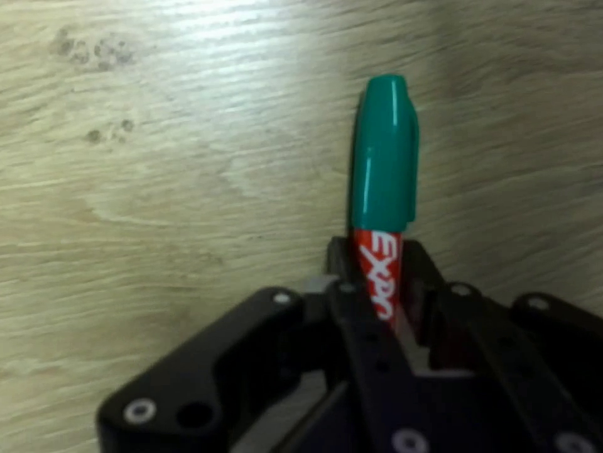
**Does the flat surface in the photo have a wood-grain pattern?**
Yes, it does.

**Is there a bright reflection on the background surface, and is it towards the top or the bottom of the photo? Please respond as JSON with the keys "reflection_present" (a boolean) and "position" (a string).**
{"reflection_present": true, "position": "top"}

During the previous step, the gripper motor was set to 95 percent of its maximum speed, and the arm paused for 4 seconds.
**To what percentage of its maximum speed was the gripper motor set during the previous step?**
The gripper motor was set to 95 percent of its maximum speed.

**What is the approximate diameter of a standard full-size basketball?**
About 24 centimetres

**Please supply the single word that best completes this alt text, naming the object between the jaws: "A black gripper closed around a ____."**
Marker

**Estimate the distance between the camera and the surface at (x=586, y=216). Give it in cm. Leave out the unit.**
19.4

